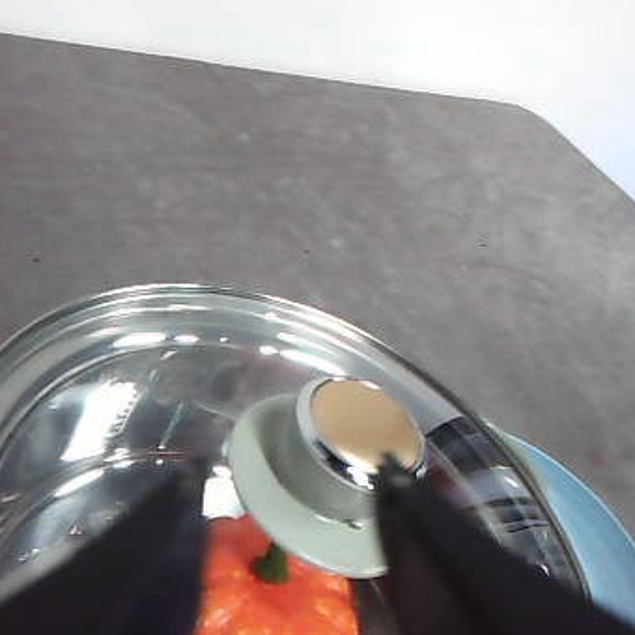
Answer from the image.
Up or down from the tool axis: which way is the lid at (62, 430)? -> down
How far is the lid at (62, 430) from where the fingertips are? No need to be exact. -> 0.21 metres
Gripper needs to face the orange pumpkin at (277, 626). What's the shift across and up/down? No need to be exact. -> 0.01 metres to the left and 0.14 metres down
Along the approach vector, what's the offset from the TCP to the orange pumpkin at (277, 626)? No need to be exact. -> 0.13 metres
